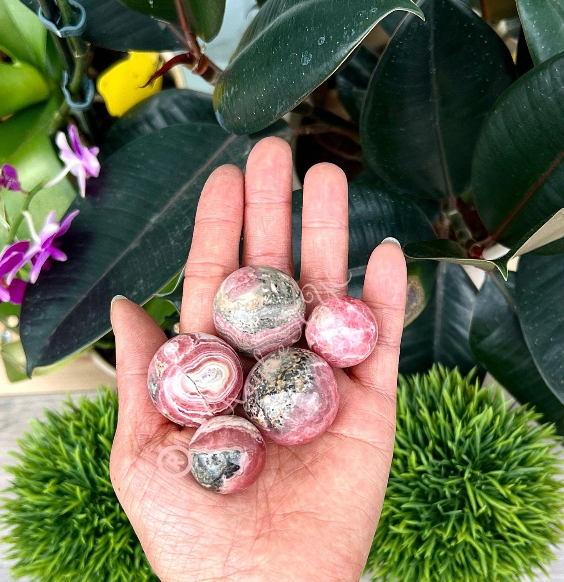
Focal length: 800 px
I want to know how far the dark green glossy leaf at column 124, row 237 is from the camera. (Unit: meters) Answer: 0.332 meters
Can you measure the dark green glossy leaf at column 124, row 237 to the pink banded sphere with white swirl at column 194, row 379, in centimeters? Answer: 7.7 centimeters
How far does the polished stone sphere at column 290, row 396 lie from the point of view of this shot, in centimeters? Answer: 28.5 centimeters
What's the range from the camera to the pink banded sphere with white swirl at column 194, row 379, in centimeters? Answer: 28.8 centimeters
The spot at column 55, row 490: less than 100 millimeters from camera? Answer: no
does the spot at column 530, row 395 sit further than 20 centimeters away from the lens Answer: yes
